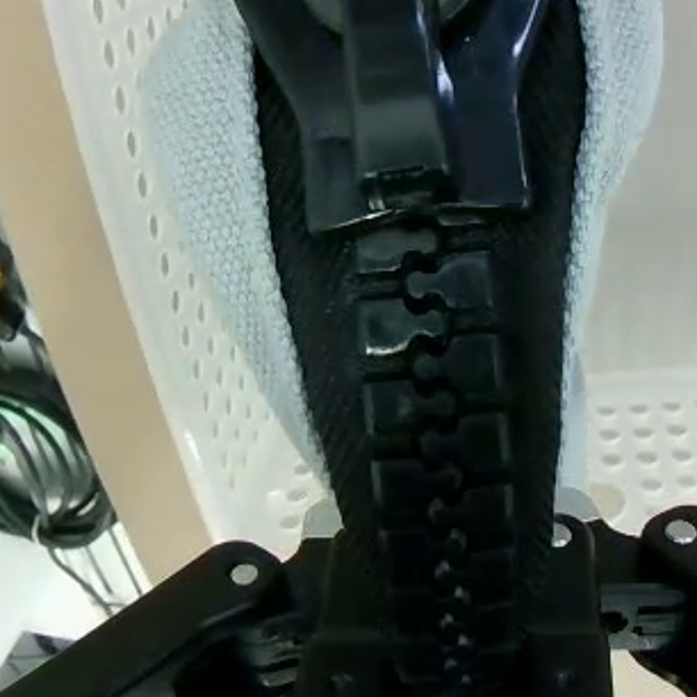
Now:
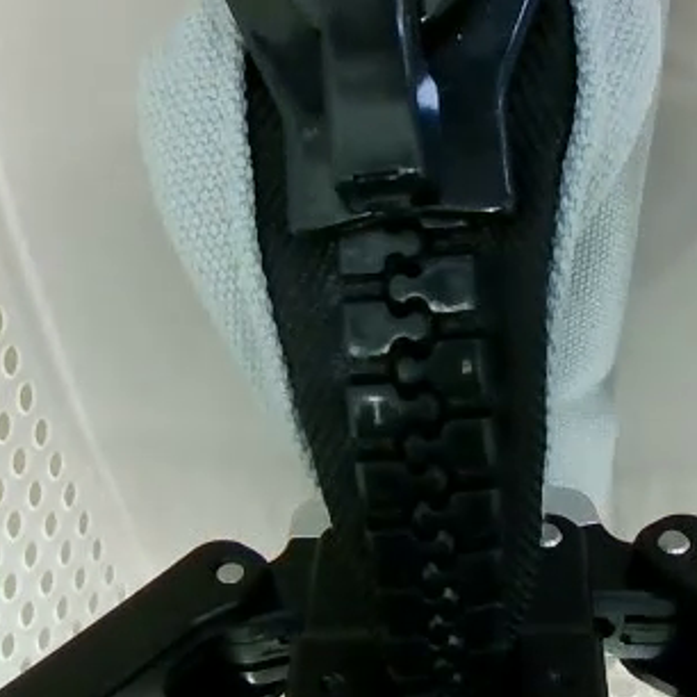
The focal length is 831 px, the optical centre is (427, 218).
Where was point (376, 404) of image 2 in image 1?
moved
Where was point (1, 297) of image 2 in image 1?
hidden
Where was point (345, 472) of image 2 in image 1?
on the gripper
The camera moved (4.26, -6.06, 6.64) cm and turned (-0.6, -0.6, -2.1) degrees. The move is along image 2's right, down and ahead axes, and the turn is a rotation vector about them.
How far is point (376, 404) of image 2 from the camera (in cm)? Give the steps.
In image 1: it moved, so can't triangulate
Estimated depth ≈ 7.5 cm
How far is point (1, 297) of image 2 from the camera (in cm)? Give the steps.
In image 1: hidden, so can't triangulate
Estimated depth ≈ 18.8 cm
